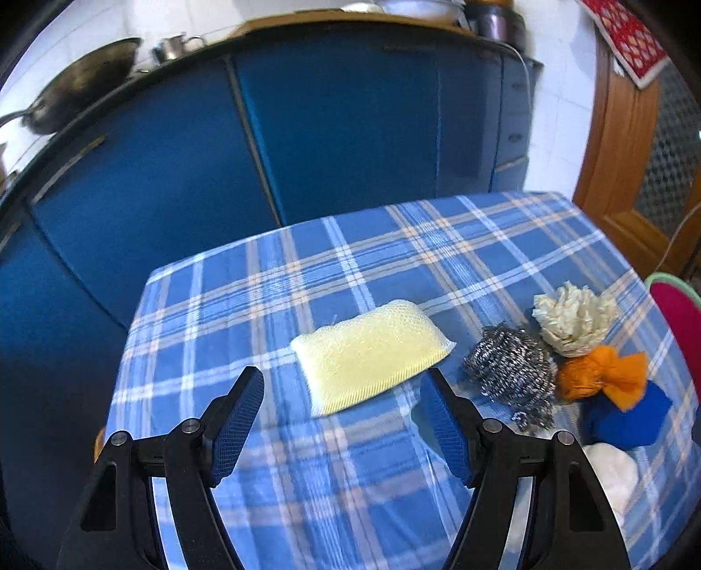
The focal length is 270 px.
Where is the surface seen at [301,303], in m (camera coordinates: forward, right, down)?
(0.212, -0.034, 0.003)

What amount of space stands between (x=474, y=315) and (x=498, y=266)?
61 millimetres

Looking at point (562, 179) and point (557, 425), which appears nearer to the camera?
point (557, 425)

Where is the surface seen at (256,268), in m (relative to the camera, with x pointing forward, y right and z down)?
(0.248, -0.084, -0.030)

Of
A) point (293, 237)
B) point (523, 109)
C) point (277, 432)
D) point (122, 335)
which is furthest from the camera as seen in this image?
point (523, 109)

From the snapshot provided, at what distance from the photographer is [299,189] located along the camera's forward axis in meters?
0.473

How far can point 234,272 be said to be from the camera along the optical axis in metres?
0.250

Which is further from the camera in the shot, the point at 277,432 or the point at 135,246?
the point at 135,246

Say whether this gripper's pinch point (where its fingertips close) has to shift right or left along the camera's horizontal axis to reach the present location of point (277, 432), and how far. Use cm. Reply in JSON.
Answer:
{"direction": "left", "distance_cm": 4.1}

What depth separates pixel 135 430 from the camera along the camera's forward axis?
154mm

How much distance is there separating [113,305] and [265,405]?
42.2cm

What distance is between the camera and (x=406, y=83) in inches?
16.98

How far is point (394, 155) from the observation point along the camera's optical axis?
21.64 inches

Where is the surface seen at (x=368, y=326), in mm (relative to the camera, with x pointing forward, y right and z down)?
(164, 15, 16)

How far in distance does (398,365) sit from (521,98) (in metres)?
1.196

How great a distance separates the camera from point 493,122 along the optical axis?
26.55 inches

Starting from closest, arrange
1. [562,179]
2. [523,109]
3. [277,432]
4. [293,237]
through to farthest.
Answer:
[277,432] → [293,237] → [523,109] → [562,179]

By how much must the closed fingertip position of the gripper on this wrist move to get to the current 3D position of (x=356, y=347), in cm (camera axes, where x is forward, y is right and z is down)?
(2.7, 0.7, -0.7)

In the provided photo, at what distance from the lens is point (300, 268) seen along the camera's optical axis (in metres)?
0.238

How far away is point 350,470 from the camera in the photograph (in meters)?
0.131

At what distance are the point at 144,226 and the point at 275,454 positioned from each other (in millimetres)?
398

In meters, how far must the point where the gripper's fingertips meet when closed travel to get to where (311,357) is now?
0.033

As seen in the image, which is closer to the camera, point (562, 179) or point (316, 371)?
point (316, 371)

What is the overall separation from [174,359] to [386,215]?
246 mm

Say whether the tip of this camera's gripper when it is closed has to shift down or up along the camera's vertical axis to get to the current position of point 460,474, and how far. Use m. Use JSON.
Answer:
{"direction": "down", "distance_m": 0.017}

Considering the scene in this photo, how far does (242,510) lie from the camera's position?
11.8cm

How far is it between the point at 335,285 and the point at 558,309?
16.8 centimetres
